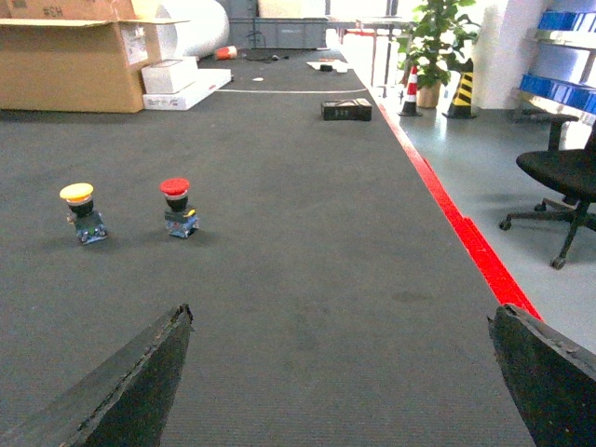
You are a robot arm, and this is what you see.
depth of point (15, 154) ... 0.849 meters.
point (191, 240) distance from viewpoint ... 0.533 meters.
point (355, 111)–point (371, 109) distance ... 0.045 meters.
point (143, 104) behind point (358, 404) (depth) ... 0.870 meters.
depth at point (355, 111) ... 1.080 meters.
